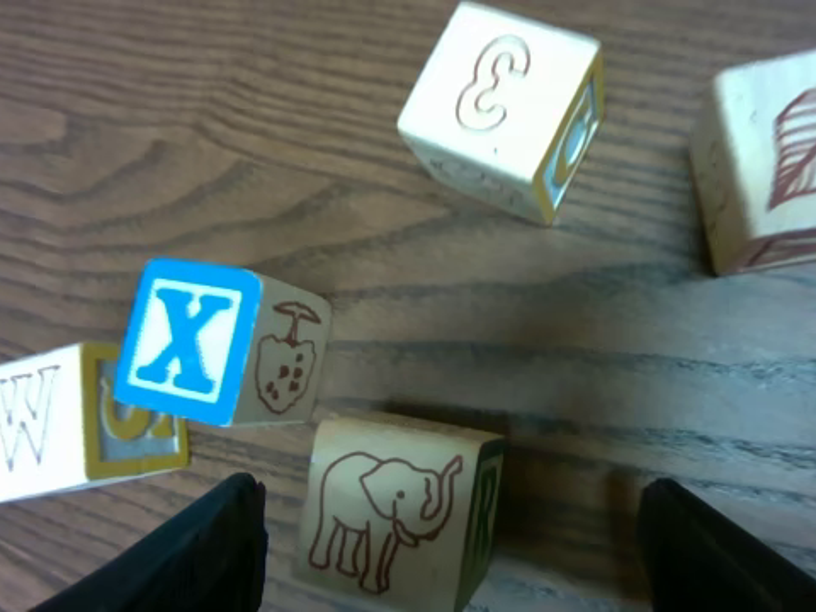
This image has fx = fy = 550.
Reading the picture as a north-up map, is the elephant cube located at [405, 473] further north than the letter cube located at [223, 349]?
no
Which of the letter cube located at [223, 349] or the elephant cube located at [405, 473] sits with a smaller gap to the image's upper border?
the letter cube
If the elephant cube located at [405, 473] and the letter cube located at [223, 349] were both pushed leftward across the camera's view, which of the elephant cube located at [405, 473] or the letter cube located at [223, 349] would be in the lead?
the letter cube
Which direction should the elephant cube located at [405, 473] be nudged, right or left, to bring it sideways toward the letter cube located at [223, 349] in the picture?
left
